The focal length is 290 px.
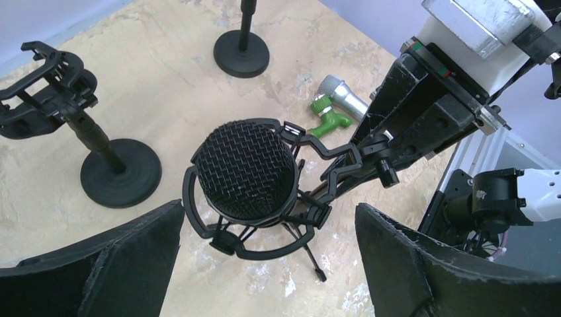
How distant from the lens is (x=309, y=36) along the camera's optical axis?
24.85 inches

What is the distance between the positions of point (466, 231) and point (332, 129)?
304 millimetres

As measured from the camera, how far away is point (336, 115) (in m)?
0.541

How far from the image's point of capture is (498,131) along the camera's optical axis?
0.655 meters

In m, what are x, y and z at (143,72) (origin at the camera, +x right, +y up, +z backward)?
(-0.253, 0.158, -0.506)

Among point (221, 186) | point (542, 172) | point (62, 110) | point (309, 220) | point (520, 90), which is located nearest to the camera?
point (221, 186)

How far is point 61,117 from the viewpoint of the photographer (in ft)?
0.884

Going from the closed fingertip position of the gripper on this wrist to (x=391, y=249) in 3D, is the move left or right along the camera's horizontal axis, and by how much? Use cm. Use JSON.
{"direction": "right", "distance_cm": 4.5}

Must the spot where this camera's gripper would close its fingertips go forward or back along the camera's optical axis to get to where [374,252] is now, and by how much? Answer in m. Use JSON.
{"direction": "back", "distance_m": 0.033}

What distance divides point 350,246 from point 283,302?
143mm

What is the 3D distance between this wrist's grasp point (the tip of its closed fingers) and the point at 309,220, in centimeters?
4.6

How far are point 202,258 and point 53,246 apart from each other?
19.7 cm

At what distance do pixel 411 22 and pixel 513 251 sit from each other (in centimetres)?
51.4

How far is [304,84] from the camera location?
1.902 feet

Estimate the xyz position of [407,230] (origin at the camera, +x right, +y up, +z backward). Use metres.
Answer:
(0.044, -0.025, -0.103)

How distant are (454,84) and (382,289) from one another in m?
0.134

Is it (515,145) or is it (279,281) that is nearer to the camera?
(279,281)

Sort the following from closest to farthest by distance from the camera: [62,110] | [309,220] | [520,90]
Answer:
1. [309,220]
2. [62,110]
3. [520,90]

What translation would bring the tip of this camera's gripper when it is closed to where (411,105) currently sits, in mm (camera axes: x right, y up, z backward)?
(94, 62, -44)

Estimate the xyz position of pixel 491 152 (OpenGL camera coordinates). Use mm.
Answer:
(460, 19, -626)

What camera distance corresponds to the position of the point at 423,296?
77mm

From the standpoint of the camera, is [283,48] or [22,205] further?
[283,48]

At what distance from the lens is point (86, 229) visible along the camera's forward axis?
15.65 inches

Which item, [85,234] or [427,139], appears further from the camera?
[85,234]

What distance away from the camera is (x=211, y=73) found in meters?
0.538

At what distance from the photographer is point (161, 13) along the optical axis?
56.2cm

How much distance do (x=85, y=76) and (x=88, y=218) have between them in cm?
20.8
